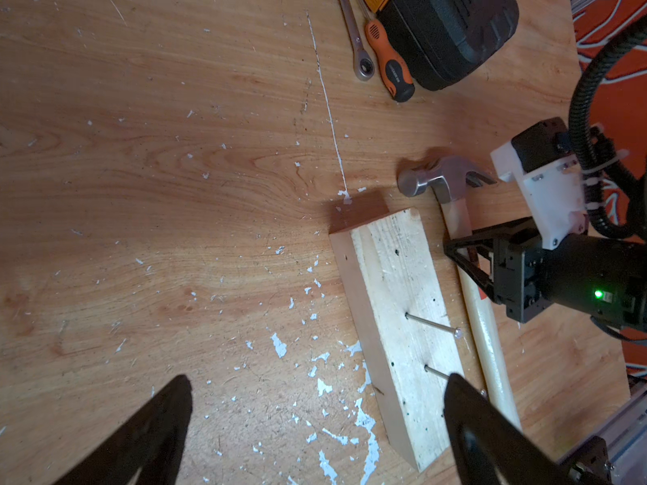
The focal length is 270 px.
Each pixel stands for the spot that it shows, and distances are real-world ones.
[request] Kindly provide the distance between the spot at [7, 243] and the spot at [363, 325]. A rough figure will do.
[reply] approx. 252 mm
[request] Any idea how far the spot at [39, 454] is from the spot at [445, 271]? A rough figure will do.
[reply] approx. 358 mm
[request] quick check: the spot at [7, 243] or the spot at [400, 140] closer to cam?
[reply] the spot at [7, 243]
[request] Please tell me the depth of the spot at [39, 454] as seen from the camera. A rough figure will do.
[reply] approx. 160 mm
[request] The spot at [400, 403] and the spot at [445, 271]: which one is nearer to the camera?
[reply] the spot at [400, 403]
[request] i need the depth for the spot at [304, 464]
A rough figure will do.
[reply] approx. 230 mm
[request] Camera-to-spot at [363, 325] range? A rough figure will do.
[reply] approx. 247 mm
